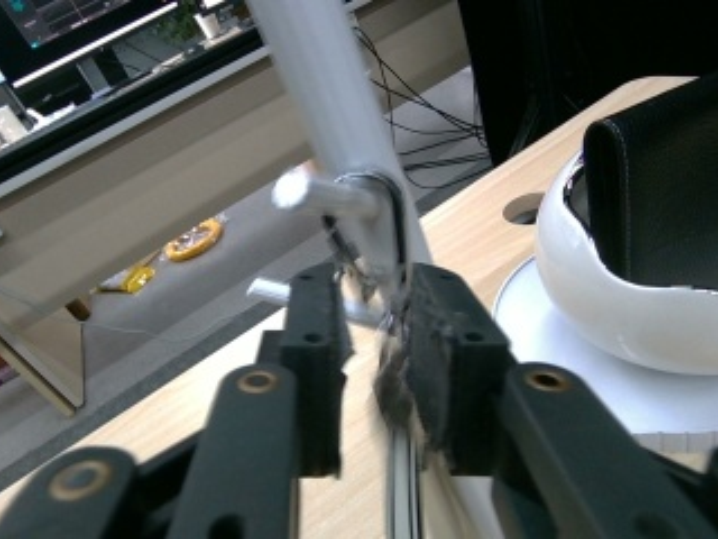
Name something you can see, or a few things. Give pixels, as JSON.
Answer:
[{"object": "thin metal ring", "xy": [396, 221]}]

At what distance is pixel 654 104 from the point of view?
211 millimetres

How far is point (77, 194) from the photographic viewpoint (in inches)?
51.16

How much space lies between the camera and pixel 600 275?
21.9 cm

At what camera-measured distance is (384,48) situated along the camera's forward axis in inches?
64.81

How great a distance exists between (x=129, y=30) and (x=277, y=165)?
687mm

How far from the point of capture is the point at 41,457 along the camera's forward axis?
4.647ft

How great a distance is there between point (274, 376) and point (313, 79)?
73 millimetres

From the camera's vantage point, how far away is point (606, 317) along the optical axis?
0.23 metres

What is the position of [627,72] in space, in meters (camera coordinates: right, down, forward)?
(0.675, -0.496, 1.259)

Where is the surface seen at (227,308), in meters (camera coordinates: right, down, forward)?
(-0.483, 0.144, 1.765)

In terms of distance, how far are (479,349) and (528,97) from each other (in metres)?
1.58

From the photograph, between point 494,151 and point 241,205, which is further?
point 241,205

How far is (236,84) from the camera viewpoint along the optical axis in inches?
56.07

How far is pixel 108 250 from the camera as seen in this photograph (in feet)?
4.58

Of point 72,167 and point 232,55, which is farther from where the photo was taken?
point 72,167

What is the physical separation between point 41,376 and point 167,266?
33.56 inches

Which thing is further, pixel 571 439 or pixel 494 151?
pixel 494 151
